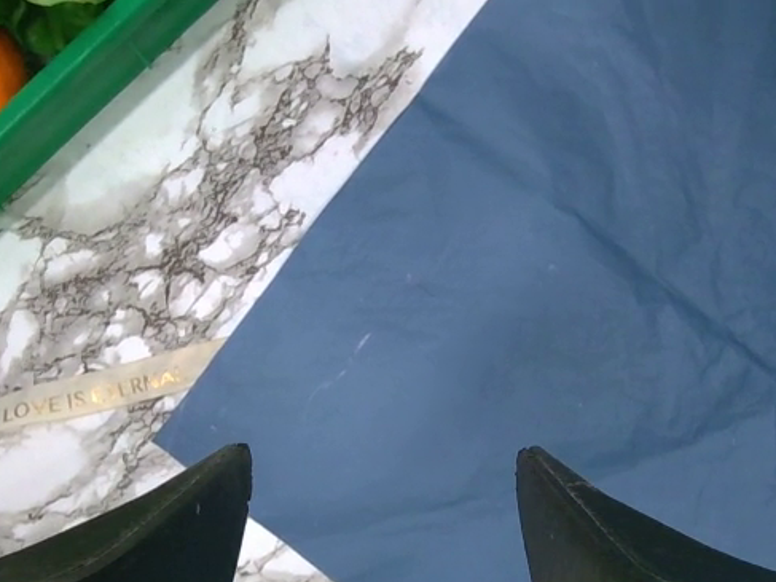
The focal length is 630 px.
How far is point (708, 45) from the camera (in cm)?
38.0
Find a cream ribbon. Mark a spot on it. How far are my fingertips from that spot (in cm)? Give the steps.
Where the fingertips would meet: pixel (380, 459), depth ≈ 14.9 cm
Cream ribbon: pixel (164, 373), depth ≈ 38.5 cm
Ahead = object depth − fingertip depth = 38.5 − 14.9 = 23.6 cm
Right of the fingertips ≈ -14.4 cm
Down from the fingertips ≈ -2.3 cm
Total distance = √(ahead² + right² + down²) = √(23.6² + (-14.4)² + (-2.3)²) = 27.7 cm
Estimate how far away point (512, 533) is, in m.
0.383
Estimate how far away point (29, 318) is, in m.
0.386
